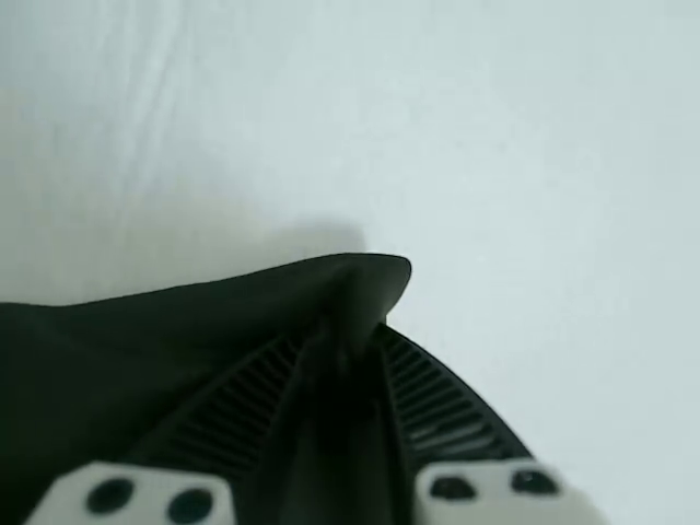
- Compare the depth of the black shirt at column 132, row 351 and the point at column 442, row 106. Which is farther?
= point at column 442, row 106
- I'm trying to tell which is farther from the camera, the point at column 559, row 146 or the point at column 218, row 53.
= point at column 559, row 146
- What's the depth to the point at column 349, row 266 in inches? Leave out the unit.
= 5.0
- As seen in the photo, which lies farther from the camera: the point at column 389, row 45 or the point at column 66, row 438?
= point at column 389, row 45
